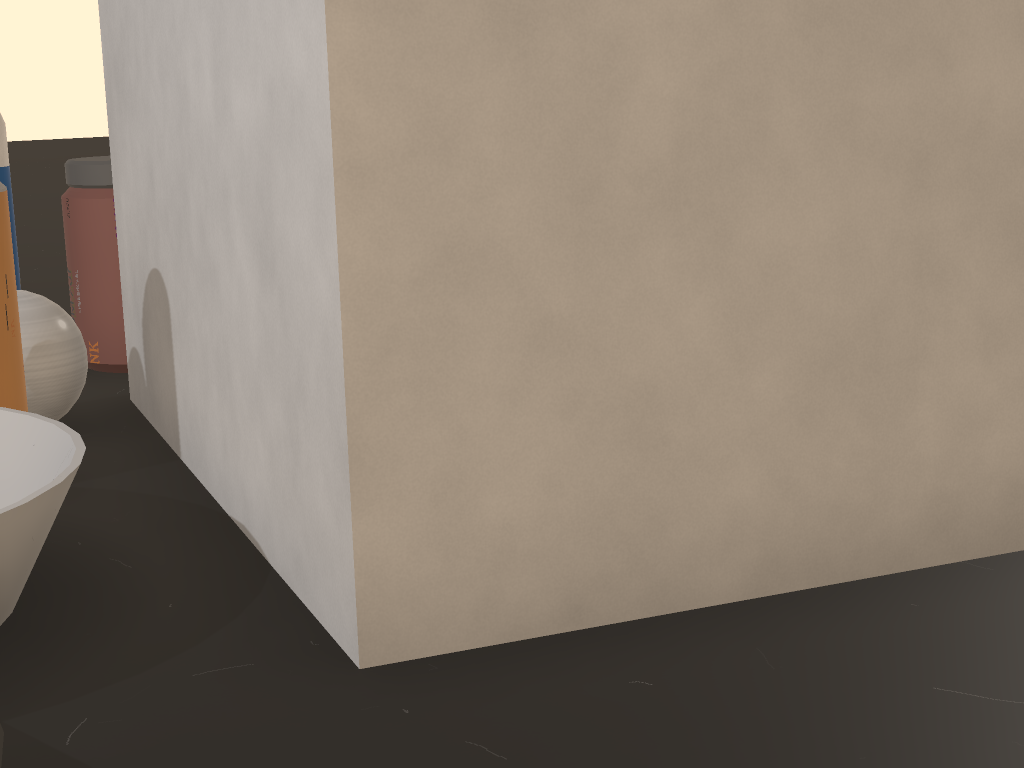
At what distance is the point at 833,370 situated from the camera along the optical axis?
1.465ft

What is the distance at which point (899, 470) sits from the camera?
0.462 metres

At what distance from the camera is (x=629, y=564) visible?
43.1 cm

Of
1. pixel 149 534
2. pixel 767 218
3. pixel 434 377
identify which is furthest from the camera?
pixel 149 534

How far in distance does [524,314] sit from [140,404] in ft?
1.244

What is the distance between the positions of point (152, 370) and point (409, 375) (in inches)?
12.74

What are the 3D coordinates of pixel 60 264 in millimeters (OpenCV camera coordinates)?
(-413, -109, 1383)

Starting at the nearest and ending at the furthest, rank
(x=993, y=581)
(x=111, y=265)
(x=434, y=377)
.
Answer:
(x=434, y=377)
(x=993, y=581)
(x=111, y=265)

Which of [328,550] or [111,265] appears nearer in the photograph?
[328,550]

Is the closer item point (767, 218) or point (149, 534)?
point (767, 218)

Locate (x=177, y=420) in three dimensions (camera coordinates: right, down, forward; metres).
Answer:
(-0.141, 0.015, 0.638)

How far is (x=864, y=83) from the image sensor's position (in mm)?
434

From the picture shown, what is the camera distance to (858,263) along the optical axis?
1.455 feet

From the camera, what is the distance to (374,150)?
38.1cm

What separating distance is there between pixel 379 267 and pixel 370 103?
0.041 meters

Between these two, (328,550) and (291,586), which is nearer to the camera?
(328,550)

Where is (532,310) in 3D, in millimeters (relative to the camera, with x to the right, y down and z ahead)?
(6, -20, 406)

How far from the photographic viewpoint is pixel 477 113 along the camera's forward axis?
1.280 feet

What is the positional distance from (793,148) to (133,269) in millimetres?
383

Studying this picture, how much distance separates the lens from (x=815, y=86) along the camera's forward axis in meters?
0.428

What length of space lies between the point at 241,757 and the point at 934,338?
241 millimetres

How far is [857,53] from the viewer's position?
1.414ft

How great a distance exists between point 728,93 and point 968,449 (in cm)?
14.1
